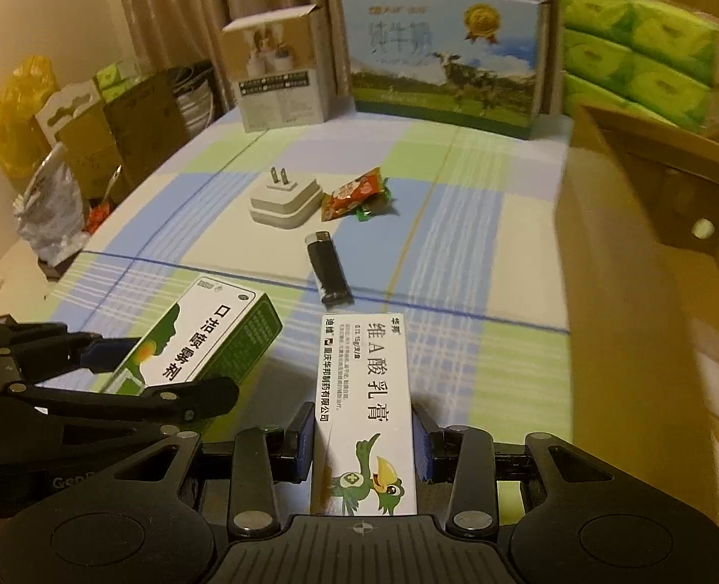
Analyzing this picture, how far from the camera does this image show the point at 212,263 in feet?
1.12

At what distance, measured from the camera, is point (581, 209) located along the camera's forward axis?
23.1 cm

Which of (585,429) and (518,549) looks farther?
(585,429)

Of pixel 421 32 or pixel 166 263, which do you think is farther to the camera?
pixel 421 32

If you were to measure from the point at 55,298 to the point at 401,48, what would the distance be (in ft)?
1.80

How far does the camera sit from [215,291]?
20.8 centimetres

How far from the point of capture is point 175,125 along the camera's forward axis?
3.882 feet

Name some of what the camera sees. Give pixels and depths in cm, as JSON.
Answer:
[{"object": "narrow white cream box", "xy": [366, 407], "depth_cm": 12.9}, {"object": "black lighter", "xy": [326, 269], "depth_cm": 30.2}]

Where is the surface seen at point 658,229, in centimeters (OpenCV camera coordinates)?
(29.6, -7.0, 28.4)

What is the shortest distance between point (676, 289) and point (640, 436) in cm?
5.7

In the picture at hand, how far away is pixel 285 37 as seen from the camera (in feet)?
1.42

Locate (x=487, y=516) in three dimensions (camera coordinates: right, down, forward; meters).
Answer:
(0.023, 0.039, 0.056)

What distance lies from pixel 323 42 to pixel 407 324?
1.494 ft

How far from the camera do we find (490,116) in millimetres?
453

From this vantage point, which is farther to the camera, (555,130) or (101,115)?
(101,115)

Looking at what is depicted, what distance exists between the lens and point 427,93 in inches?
18.69

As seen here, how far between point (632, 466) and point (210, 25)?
1.73 metres

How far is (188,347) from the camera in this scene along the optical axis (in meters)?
0.18
